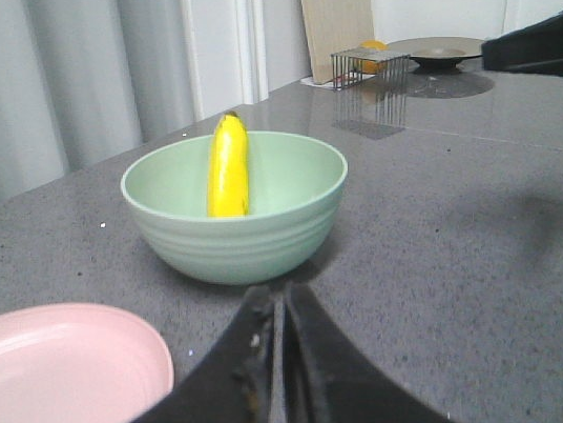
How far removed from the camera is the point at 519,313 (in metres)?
0.418

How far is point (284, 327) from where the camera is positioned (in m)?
0.103

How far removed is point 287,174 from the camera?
1.730 ft

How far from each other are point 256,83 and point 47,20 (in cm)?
39.7

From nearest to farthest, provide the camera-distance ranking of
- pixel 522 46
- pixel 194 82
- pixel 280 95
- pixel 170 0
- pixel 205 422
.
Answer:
pixel 205 422, pixel 522 46, pixel 170 0, pixel 194 82, pixel 280 95

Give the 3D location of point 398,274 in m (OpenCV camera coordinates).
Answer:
(0.106, 0.056, 0.471)

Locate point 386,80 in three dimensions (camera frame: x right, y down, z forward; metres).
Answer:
(0.221, -0.277, 1.095)

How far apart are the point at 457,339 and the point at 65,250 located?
377 millimetres

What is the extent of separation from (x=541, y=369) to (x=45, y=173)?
62.7 cm

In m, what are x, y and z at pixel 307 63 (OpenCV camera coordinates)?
(0.055, -0.317, 1.108)

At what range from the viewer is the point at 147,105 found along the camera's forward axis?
824 millimetres

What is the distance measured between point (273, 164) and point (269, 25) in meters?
0.531

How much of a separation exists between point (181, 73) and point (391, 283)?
552 mm

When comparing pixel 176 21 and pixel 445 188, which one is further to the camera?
pixel 176 21

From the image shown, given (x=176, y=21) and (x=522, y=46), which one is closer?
(x=522, y=46)

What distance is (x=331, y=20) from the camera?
1064 millimetres

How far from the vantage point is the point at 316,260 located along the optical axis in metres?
0.496

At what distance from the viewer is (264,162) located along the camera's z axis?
0.540 metres

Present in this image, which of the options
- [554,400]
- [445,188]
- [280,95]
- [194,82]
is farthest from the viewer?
[280,95]

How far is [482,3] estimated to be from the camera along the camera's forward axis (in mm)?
1102

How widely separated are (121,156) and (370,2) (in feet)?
2.313

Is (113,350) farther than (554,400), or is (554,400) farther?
(113,350)

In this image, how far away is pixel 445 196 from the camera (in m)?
0.610
